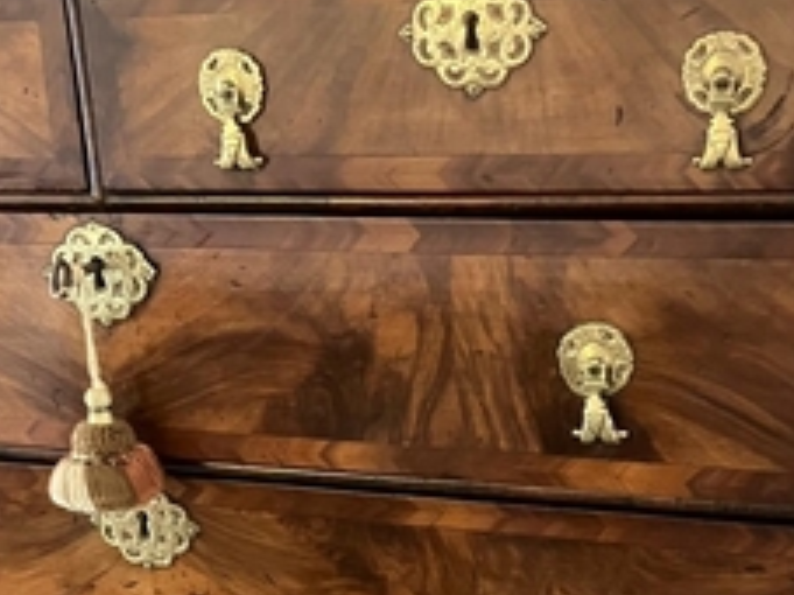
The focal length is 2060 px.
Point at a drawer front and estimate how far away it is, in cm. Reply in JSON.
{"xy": [414, 369], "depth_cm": 121.4}
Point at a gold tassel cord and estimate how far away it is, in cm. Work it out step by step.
Pixel: (103, 453)
Edge pixels: (85, 309), (110, 512)
Size in pixels = sqrt((110 - 85)^2 + (512 - 309)^2) = 205 px
Physical size: about 12.3 cm
Depth = focal length * physical size / size in pixels = 2060 * 12.3 / 205 = 123.6 cm
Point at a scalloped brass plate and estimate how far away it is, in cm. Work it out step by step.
Pixel: (473, 33)
Edge pixels: (400, 36), (547, 29)
Size in pixels = sqrt((547 - 400)^2 + (36 - 29)^2) = 147 px
Physical size: about 8.2 cm
Depth = focal length * physical size / size in pixels = 2060 * 8.2 / 147 = 114.9 cm
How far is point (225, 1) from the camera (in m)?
1.190
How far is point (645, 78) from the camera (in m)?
1.125
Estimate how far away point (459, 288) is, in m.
1.188
